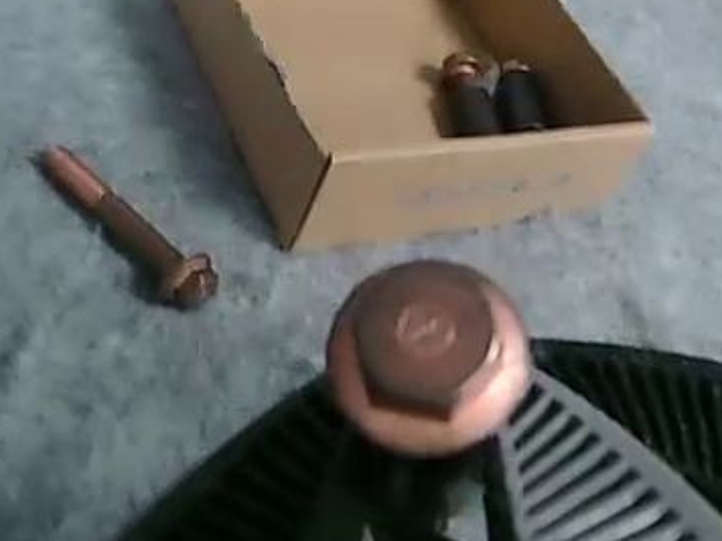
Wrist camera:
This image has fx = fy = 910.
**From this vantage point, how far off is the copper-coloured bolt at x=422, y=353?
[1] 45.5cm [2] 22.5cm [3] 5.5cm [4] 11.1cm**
4

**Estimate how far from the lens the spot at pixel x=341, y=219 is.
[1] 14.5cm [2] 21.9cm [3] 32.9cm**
3

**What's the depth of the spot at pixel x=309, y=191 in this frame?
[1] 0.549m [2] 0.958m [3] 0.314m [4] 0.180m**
3

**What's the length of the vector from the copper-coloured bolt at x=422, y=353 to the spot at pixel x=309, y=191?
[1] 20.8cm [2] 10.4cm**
1

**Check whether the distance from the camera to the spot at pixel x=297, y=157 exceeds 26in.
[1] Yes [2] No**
2

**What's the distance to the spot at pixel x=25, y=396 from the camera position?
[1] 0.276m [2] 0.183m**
1

